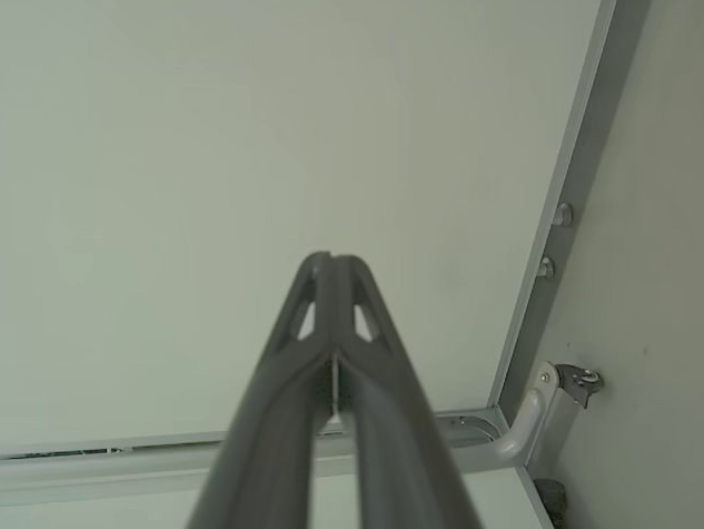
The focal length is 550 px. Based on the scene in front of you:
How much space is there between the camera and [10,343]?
28.79 inches

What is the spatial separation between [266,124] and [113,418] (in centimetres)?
53.3

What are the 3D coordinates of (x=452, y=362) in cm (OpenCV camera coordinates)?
(16.1, 15.6, 90.8)

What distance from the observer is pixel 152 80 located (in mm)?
578

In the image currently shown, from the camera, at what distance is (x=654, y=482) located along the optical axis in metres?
0.693

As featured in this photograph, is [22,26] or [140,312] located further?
[140,312]

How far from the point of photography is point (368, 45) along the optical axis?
59.5 cm

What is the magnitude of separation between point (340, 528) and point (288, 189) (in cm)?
46.5

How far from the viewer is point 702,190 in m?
0.586

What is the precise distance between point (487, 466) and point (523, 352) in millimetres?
212

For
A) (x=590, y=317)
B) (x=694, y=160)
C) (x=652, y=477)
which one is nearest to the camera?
(x=694, y=160)

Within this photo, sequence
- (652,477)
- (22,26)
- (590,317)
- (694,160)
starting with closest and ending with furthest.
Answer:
(22,26) → (694,160) → (652,477) → (590,317)

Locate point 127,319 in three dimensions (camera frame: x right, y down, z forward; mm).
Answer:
(-311, 76, 744)

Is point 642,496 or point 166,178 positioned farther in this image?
point 642,496

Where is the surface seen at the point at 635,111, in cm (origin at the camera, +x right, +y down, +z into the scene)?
(34.7, -18.7, 67.5)

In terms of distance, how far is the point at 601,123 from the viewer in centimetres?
74.7

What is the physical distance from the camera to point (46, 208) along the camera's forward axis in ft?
2.075

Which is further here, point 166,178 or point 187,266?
point 187,266

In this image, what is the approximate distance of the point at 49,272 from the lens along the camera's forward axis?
2.231 feet

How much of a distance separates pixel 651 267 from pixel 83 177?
2.245 ft

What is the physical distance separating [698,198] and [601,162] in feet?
0.598

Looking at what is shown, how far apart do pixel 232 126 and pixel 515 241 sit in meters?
0.423

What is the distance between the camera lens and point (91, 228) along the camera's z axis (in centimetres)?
65.9
